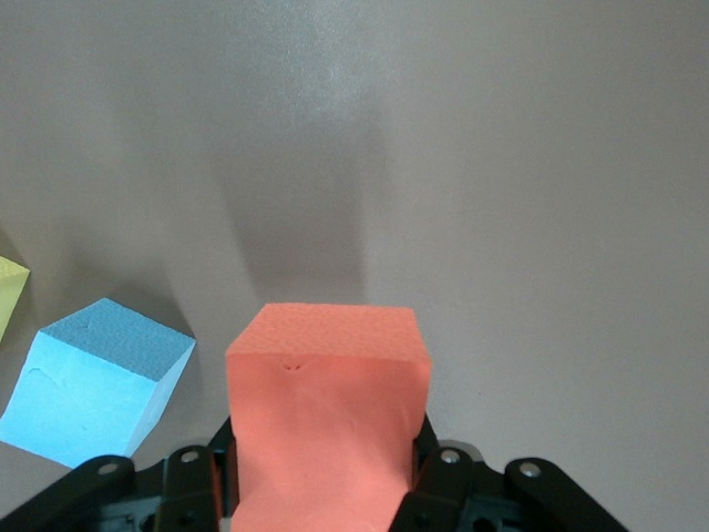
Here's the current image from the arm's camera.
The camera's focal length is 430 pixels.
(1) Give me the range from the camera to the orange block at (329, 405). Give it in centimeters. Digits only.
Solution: 12.4
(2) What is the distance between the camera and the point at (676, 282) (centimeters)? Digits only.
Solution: 26.8
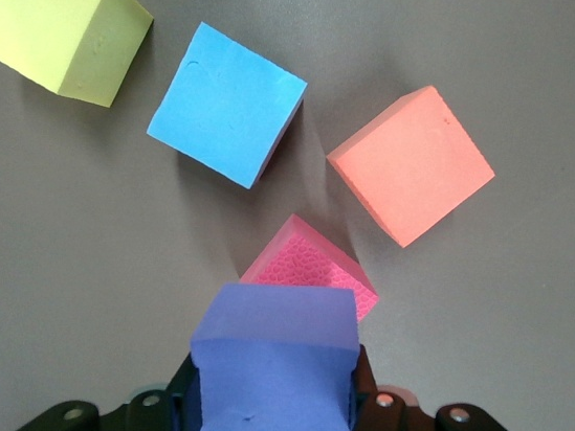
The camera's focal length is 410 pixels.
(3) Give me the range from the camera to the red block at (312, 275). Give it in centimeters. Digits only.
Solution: 21.5
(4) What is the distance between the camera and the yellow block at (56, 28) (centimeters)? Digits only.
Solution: 19.8
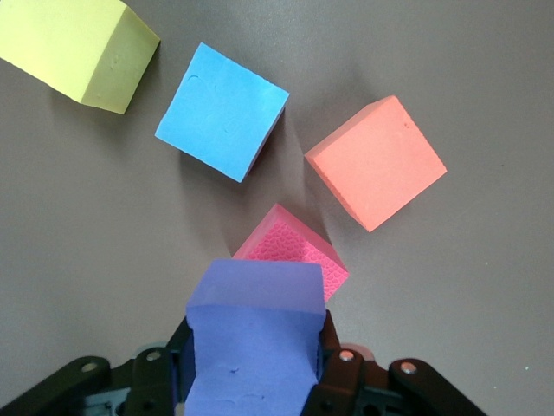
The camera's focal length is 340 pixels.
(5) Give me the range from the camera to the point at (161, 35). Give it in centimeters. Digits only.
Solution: 24.5
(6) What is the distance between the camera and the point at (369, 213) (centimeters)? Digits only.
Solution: 21.1
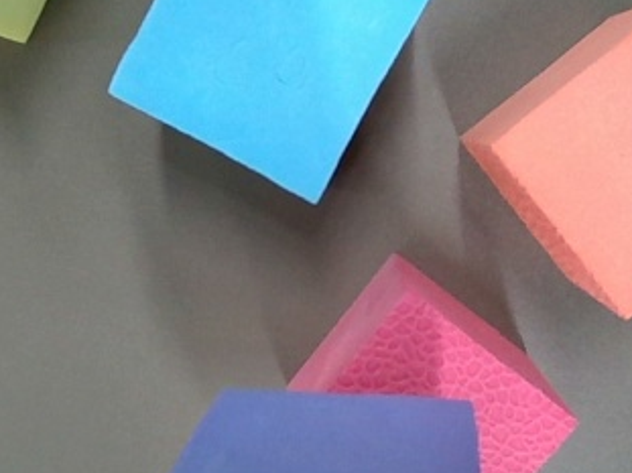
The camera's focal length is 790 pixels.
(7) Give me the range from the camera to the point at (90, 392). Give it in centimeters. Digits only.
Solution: 27.3
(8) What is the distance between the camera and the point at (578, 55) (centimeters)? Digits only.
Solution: 22.5
